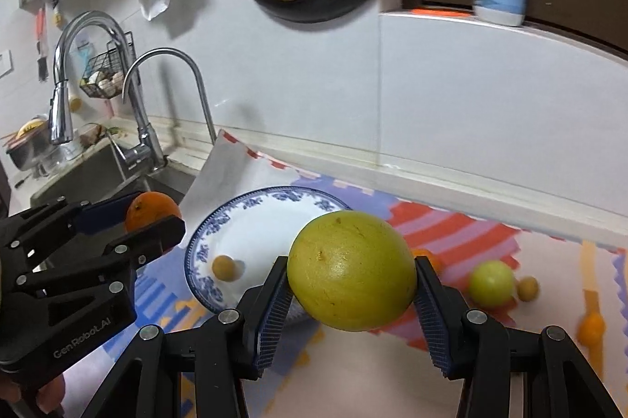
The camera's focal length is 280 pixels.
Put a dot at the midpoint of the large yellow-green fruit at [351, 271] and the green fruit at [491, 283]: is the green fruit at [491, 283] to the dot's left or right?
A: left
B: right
B
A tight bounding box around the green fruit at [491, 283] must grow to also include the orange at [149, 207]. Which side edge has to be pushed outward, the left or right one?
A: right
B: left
B
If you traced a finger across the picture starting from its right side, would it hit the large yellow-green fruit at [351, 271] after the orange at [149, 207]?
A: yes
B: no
B
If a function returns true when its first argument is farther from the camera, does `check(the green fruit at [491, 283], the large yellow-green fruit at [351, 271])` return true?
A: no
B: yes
B
